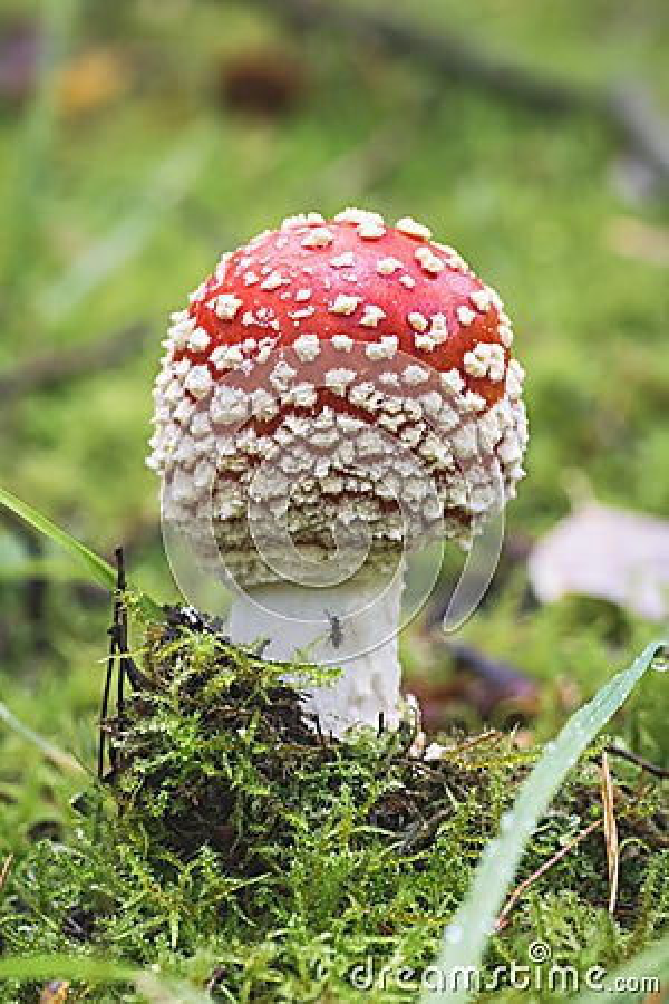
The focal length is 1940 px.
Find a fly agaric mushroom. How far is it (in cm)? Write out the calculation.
Pixel: (337, 438)
Edges: (311, 710), (360, 210)
Size in pixels = √((360 - 311)² + (710 - 210)²) = 502 px
Real size ≈ 7.8 cm
Depth = focal length × real size / size in pixels = 1940 × 7.8 / 502 = 30.1 cm
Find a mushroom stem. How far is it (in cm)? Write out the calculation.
Pixel: (333, 641)
Edges: (246, 587), (402, 710)
Size in pixels = √((402 - 246)² + (710 - 587)²) = 199 px
Real size ≈ 3.3 cm
Depth = focal length × real size / size in pixels = 1940 × 3.3 / 199 = 32.2 cm
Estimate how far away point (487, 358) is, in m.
0.302
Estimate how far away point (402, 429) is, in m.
0.299
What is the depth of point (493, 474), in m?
0.311
